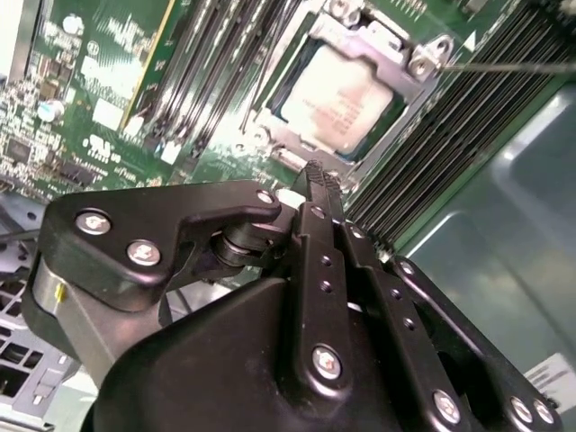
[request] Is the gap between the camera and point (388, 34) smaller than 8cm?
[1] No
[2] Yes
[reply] 1
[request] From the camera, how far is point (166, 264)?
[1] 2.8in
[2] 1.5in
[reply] 1
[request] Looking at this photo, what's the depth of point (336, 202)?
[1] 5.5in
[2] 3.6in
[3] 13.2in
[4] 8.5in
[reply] 1
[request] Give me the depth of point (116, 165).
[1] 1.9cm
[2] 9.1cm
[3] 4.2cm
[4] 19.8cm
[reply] 4
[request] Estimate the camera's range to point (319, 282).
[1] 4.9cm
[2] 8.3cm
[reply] 2
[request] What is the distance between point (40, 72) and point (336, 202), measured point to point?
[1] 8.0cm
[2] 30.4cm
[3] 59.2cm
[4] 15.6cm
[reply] 4
